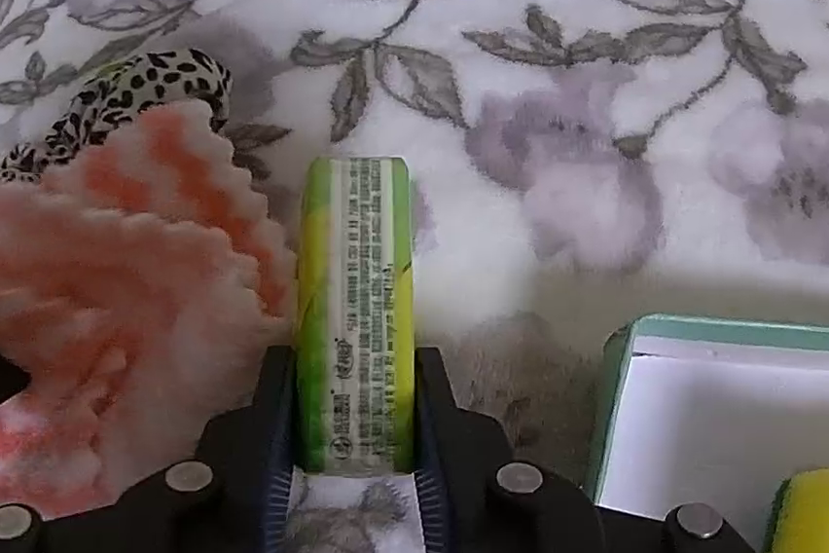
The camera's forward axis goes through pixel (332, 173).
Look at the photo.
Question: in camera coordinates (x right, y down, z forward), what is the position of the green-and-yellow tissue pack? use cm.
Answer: 0.2, 1.7, 10.9

